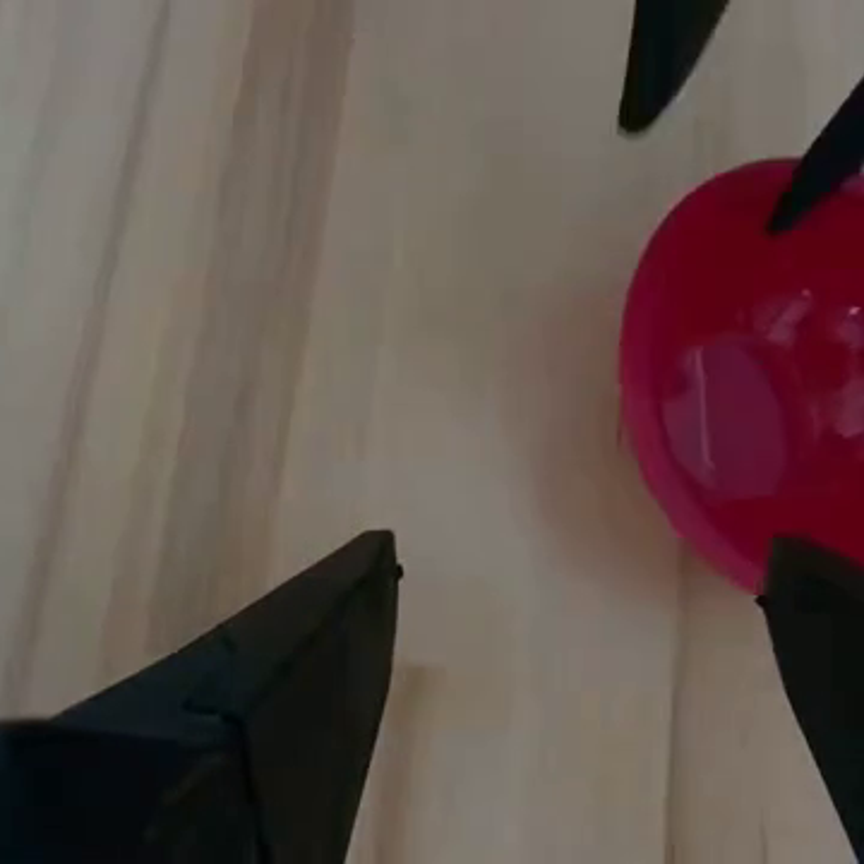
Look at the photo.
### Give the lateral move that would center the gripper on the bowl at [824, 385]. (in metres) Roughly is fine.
Right 0.08 metres.

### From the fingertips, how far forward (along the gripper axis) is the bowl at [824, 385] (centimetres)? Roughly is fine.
About 13 centimetres.

